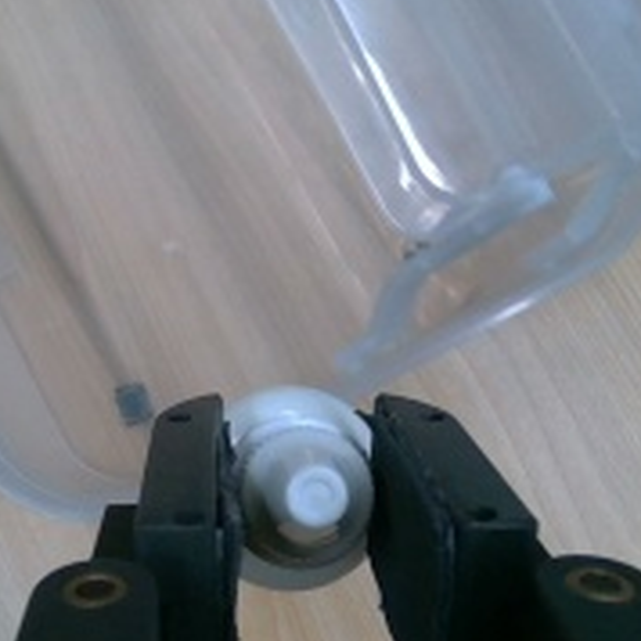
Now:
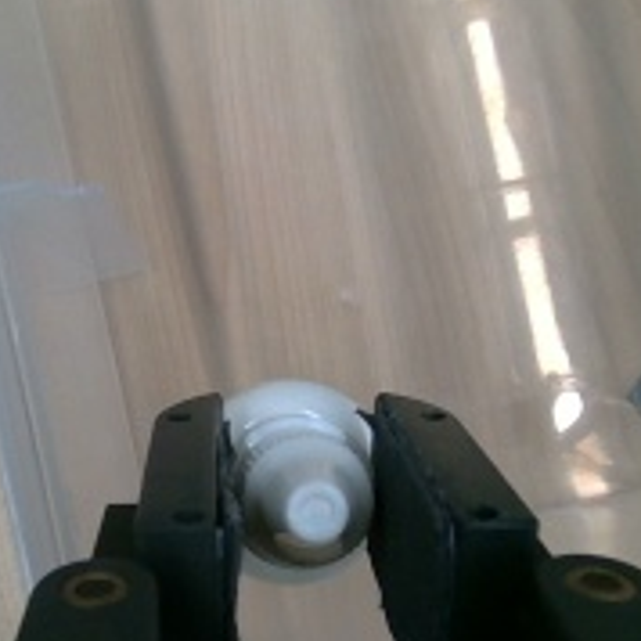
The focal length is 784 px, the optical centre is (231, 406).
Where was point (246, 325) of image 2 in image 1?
[106, 289]
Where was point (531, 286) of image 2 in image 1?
[309, 203]
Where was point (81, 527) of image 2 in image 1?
[21, 477]
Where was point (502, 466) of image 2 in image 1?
[329, 340]
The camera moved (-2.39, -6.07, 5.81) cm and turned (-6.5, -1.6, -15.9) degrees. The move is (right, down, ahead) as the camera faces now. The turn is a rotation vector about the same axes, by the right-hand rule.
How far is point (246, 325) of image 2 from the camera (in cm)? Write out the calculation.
Same point in image 1: (106, 289)
Lens distortion: small
With the camera's turn undone = (106, 289) rotated by (6.5, 1.6, 15.9) degrees = (175, 170)
Parallax in y = 170 − 325 = -155 px
Pixels from centre = 170 − 406 = -236 px
Depth = (focal length × move down − pixels from centre × move ahead) / parallax = (784 × (-6.07) − (-236) × 5.81) / (-155) = (-4758.88 − (-1371.16)) / (-155) = -3387.72 / (-155) = 21.9 cm
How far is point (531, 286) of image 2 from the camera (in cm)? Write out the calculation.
Same point in image 1: (309, 203)
Lens distortion: small
With the camera's turn undone = (309, 203) rotated by (6.5, 1.6, 15.9) degrees = (401, 139)
Parallax in y = 139 − 286 = -147 px
Pixels from centre = 139 − 406 = -267 px
Depth = (focal length × move down − pixels from centre × move ahead) / parallax = (784 × (-6.07) − (-267) × 5.81) / (-147) = (-4758.88 − (-1551.27)) / (-147) = -3207.61 / (-147) = 21.8 cm
